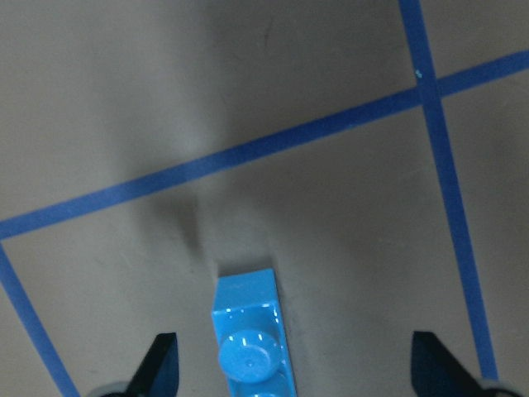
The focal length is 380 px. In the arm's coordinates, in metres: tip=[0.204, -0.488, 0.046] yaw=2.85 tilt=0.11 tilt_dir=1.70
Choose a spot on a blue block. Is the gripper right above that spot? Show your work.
Blue block: pixel (254, 361)
Where the gripper would land: (285, 285)
Error right in the picture ≈ -0.018 m
Error up in the picture ≈ -0.015 m
Picture right, in the arm's axes = (cos(yaw), sin(yaw)) = (cos(2.85), sin(2.85)) = (-0.958, 0.287)
Picture up, in the arm's axes = (-sin(yaw), cos(yaw)) = (-0.287, -0.958)
Move = error right * picture right + error up * picture up = -0.018 * (-0.958, 0.287) + (-0.015) * (-0.287, -0.958) = (0.022, 0.009) m
Target = tip + move = (0.204, -0.488) + (0.022, 0.009) = (0.226, -0.479) m
Distance to move = sqrt(0.022^2 + 0.009^2) = 0.024 m
Lined up (within 0.02 m)? 0.024 >= 0.02, so no
